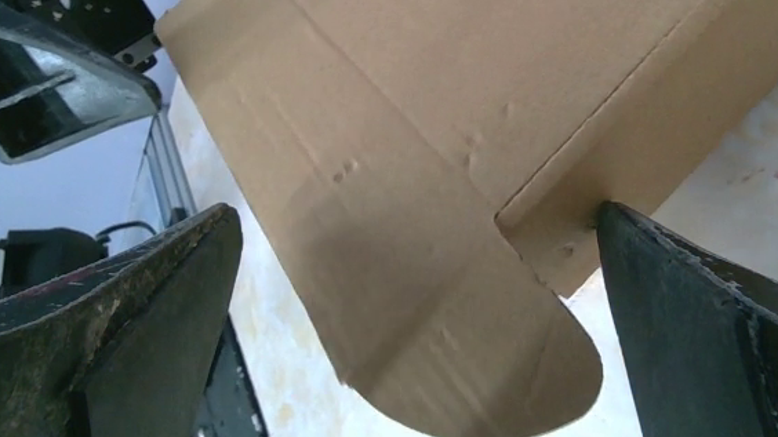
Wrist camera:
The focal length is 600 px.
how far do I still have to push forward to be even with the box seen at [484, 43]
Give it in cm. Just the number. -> 3.3
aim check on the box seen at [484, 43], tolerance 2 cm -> no
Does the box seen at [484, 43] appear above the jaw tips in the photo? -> yes
